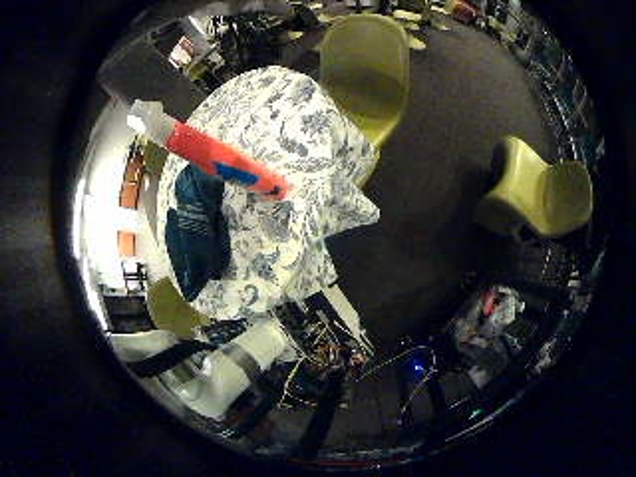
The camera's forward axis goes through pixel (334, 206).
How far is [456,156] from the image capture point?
3.232 ft

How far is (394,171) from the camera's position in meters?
1.06

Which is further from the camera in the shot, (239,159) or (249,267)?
(249,267)

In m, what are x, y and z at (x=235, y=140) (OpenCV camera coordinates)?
(-0.293, -0.170, 0.359)

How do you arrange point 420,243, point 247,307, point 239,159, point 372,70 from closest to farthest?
point 239,159 → point 247,307 → point 372,70 → point 420,243

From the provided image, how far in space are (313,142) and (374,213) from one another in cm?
41.5

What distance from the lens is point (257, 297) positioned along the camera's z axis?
10.24 inches

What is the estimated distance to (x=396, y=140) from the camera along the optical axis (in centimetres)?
111.0

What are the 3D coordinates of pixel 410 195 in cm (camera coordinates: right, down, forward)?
(51.5, -2.7, 100.1)

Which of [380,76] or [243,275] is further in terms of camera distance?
[380,76]

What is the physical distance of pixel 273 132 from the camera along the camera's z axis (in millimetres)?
334

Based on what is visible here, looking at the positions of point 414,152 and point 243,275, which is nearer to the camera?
point 243,275

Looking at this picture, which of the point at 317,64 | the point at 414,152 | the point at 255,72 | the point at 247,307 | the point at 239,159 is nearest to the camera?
the point at 239,159

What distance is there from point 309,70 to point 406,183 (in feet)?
6.11

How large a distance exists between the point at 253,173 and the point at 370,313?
1.12 m

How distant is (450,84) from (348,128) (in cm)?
178.2

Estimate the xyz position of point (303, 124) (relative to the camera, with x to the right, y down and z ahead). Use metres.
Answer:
(-0.080, -0.174, 0.320)

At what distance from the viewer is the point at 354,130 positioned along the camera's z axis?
0.44m

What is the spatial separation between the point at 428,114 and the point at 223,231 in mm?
1595

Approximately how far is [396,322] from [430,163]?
1196 millimetres

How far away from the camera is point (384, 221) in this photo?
1.00 meters

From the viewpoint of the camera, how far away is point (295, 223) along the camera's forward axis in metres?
0.28

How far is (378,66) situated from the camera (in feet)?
1.56
